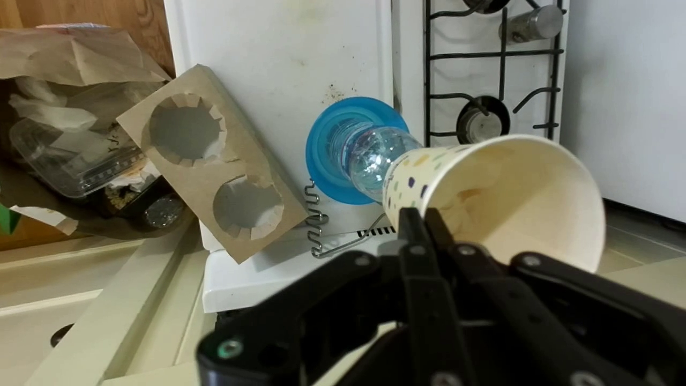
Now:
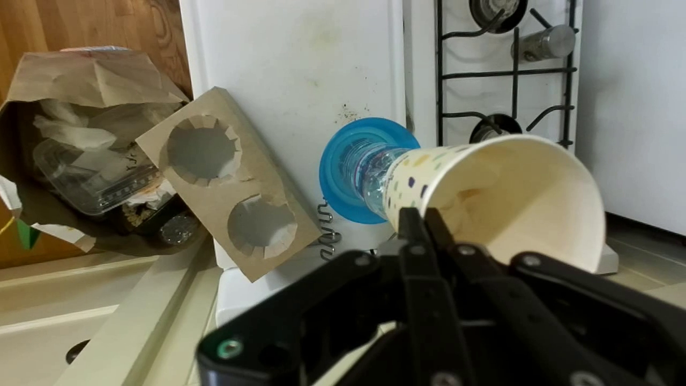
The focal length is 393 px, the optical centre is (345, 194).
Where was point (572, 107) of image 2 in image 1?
[558, 89]
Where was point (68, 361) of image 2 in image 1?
[53, 344]
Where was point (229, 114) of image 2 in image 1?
[213, 93]
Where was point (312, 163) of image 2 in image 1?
[299, 144]
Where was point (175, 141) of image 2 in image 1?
[157, 120]
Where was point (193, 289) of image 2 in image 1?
[179, 272]
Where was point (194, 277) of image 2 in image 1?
[180, 260]
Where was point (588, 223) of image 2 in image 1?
moved
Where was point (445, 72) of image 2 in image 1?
[432, 52]
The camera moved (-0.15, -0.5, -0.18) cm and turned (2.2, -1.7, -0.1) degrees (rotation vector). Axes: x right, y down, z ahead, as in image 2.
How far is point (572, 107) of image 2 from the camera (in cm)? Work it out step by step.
Match in image 1: (558, 89)
Lens distortion: small
Corrected for the turn = (558, 89) rotated by (-2.2, 1.7, 0.1) degrees = (571, 104)
Disparity in y = 104 - 107 = -3 px, too small to triangulate
Depth ~ 64.7 cm
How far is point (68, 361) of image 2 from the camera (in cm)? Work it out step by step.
Match in image 1: (53, 344)
Lens distortion: small
Corrected for the turn = (53, 344) rotated by (-2.2, 1.7, 0.1) degrees = (66, 358)
Disparity in y = 358 - 361 = -3 px, too small to triangulate
Depth ~ 62.8 cm
